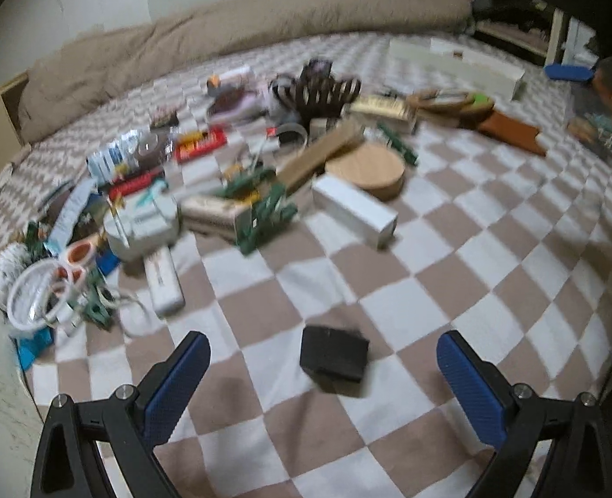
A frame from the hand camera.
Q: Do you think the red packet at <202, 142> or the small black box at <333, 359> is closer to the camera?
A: The small black box
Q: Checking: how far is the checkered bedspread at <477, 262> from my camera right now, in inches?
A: ~6.3 in
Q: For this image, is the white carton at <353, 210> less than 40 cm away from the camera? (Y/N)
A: Y
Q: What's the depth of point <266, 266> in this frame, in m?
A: ~0.177 m
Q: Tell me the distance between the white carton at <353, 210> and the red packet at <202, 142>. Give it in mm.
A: ~223 mm
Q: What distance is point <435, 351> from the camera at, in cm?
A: ~12.8 cm
